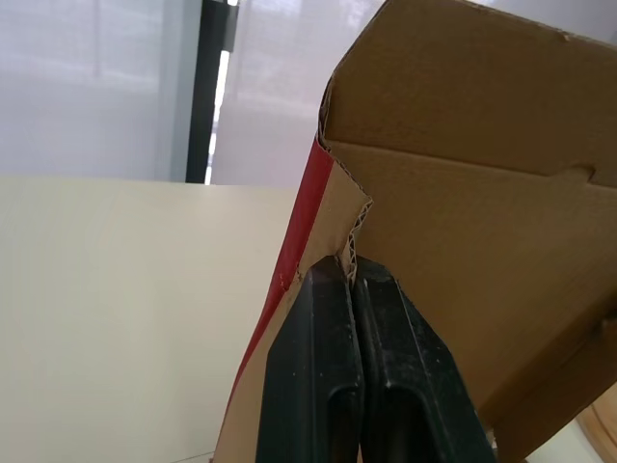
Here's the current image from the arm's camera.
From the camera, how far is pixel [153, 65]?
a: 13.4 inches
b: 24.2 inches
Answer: b: 24.2 inches
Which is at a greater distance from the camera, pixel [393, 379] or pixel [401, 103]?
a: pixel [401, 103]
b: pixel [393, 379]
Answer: a: pixel [401, 103]
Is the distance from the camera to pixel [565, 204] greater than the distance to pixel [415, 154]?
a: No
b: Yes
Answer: b: Yes
